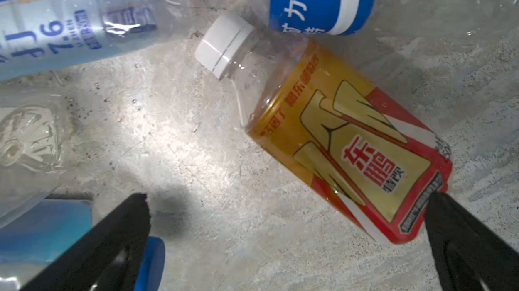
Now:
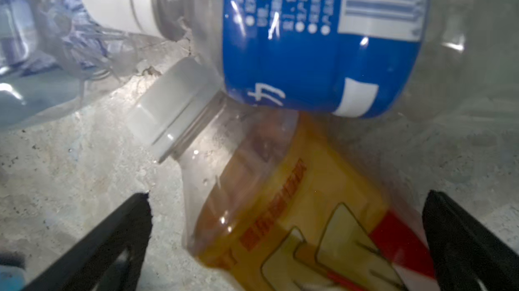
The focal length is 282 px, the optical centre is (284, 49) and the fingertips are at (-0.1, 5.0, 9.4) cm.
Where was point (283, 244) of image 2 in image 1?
[311, 100]
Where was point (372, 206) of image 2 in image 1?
[365, 83]
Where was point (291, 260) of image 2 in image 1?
[318, 109]
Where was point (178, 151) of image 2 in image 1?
[231, 69]
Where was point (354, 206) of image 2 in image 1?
[352, 82]
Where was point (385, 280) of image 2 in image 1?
[379, 121]
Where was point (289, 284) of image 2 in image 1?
[318, 126]
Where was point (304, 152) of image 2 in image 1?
[316, 51]
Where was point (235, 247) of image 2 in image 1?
[282, 105]
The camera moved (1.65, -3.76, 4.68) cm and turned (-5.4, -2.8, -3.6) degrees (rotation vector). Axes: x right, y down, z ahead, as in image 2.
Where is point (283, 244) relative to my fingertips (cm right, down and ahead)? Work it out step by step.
Same point in image 1: (311, 100)
Lens distortion: small
With the camera's turn undone = (311, 100) rotated by (5.4, 2.8, 3.6) degrees = (322, 75)
Shift in y = 75 - 244 = -169 px
Pixels from centre = 75 - 49 = 26 px
Depth = (focal length × move down - pixels from centre × move ahead) / shift = (282 × (-3.76) - 26 × 4.68) / (-169) = (-1060.32 - 121.68) / (-169) = -1182 / (-169) = 7.0 cm
Right of the camera ≈ -0.1 cm
Down from the camera ≈ 4.5 cm
Offset = (right, down, depth) - fingertips = (-0.1, 4.5, 7.0) - (-0.1, 5.0, 9.4) = (0.0, -0.5, -2.4) cm
If I closed now, would that point be between the fingertips? maybe
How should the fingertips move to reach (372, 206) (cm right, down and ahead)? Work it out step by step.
Same point in image 1: (365, 83)
Lens distortion: small
With the camera's turn undone = (365, 83) rotated by (5.4, 2.8, 3.6) degrees = (378, 62)
Shift in y = 62 - 206 = -144 px
Pixels from centre = 62 - 49 = 13 px
Depth = (focal length × move down - pixels from centre × move ahead) / shift = (282 × (-3.76) - 13 × 4.68) / (-144) = (-1060.32 - 60.84) / (-144) = -1121.16 / (-144) = 7.8 cm
Right of the camera ≈ 2.4 cm
Down from the camera ≈ 4.1 cm
Offset = (right, down, depth) - fingertips = (2.4, 4.1, 7.8) - (-0.1, 5.0, 9.4) = (2.5, -0.9, -1.6) cm
If I closed now, would that point be between the fingertips? maybe
